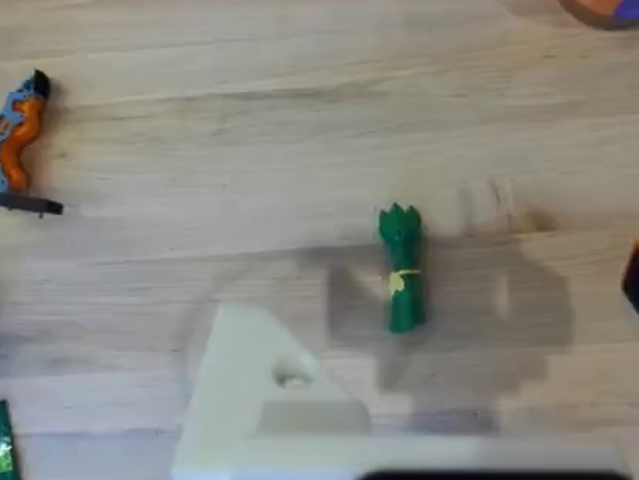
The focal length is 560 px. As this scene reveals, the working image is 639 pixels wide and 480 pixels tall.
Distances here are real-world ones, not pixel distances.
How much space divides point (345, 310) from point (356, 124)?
6.11 inches

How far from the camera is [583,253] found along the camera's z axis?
0.434 metres

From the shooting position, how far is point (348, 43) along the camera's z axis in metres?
0.476

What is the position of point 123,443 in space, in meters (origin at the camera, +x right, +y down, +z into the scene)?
(-0.160, 0.167, 0.473)

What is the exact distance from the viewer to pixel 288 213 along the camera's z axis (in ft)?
1.543

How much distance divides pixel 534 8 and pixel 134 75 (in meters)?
0.347

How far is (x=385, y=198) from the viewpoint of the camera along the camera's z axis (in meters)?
0.460

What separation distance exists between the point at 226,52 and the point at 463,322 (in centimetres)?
30.5

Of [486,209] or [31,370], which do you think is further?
[31,370]

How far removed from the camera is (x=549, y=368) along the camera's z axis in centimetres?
43.1

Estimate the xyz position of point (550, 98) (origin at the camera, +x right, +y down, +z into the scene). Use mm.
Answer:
(192, -117, 448)

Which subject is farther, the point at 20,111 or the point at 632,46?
the point at 20,111

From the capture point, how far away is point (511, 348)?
43.6 cm

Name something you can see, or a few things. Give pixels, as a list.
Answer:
- bare white holder (268, 394)

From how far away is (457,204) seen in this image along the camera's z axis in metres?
0.452

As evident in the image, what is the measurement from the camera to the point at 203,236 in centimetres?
47.9

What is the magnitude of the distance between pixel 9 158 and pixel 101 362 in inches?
7.34
